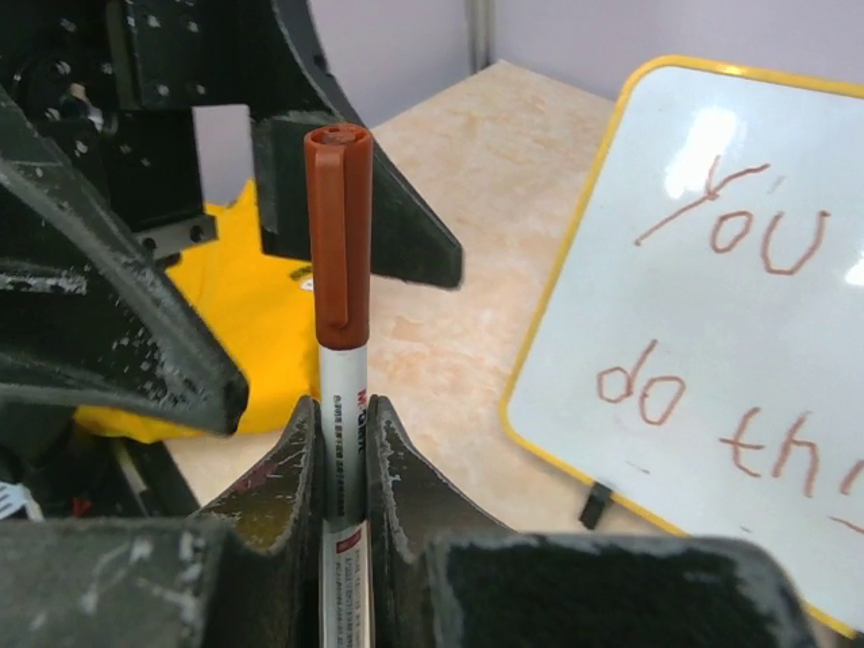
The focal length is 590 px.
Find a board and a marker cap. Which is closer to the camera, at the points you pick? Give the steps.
Board: at (722, 388), depth: about 35.5 cm
Marker cap: at (336, 145), depth: about 10.3 cm
Depths: 10.3 < 35.5
Closer: marker cap
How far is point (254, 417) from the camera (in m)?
0.498
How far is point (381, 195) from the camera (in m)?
0.172
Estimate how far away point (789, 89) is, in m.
0.320
